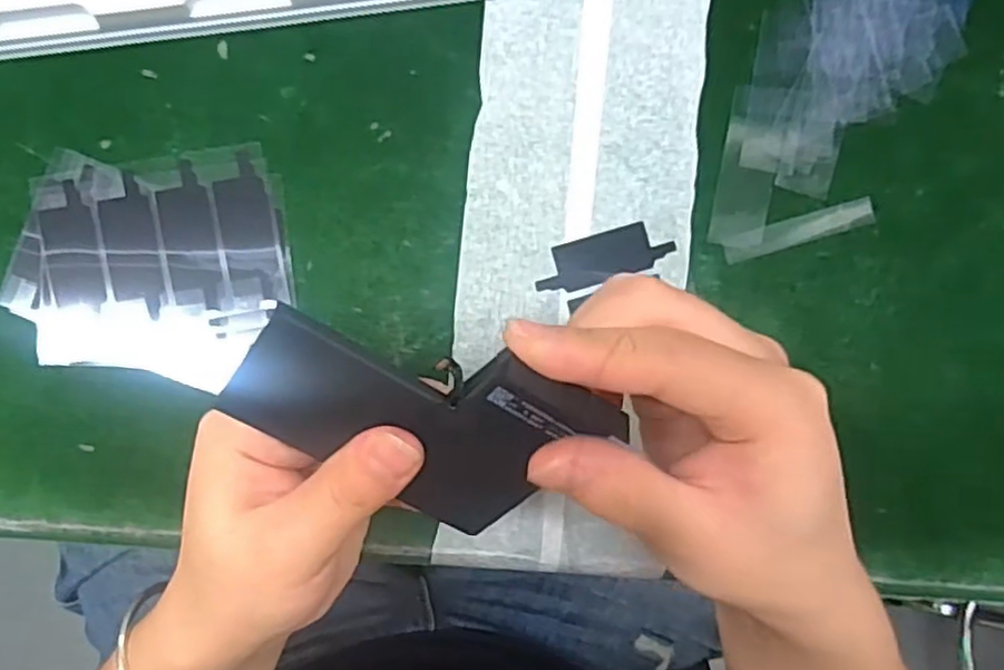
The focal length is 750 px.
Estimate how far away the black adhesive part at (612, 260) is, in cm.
29.7
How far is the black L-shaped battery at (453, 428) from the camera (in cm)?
19.9
